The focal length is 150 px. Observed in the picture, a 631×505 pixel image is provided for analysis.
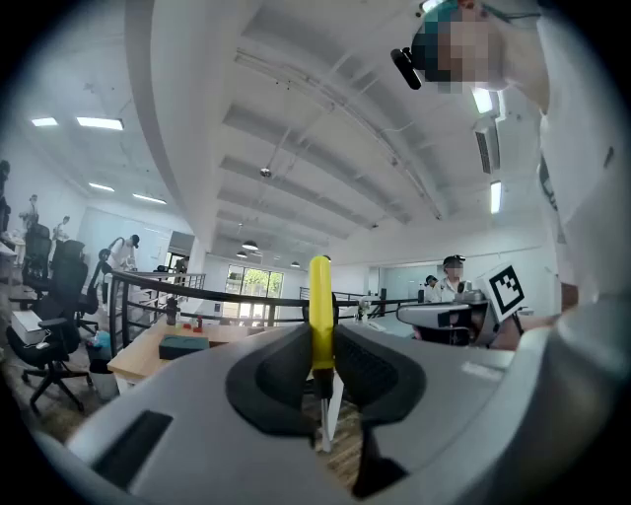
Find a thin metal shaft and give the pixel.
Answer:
[325,422]

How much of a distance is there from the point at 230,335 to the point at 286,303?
72.0 cm

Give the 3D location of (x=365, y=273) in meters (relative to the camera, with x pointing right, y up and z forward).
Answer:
(1.855, -0.855, 5.589)

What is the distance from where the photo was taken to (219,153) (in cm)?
263.1

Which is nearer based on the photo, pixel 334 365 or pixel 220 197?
pixel 334 365

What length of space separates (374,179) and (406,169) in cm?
97.0

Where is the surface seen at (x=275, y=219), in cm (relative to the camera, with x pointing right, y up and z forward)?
(-160.4, 123.9, 552.7)

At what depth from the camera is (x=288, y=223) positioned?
18.965ft

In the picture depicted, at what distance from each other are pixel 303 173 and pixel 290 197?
1.148m

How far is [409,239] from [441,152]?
10.297 feet

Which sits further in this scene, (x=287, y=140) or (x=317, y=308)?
(x=287, y=140)

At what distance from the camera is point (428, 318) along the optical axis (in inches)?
6.81

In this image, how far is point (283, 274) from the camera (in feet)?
20.846

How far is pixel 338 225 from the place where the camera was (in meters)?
5.886

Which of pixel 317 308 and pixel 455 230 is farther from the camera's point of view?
pixel 455 230

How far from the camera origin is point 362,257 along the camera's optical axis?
5723 millimetres

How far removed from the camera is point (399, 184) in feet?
10.421

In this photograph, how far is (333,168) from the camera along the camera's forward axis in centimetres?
298.4
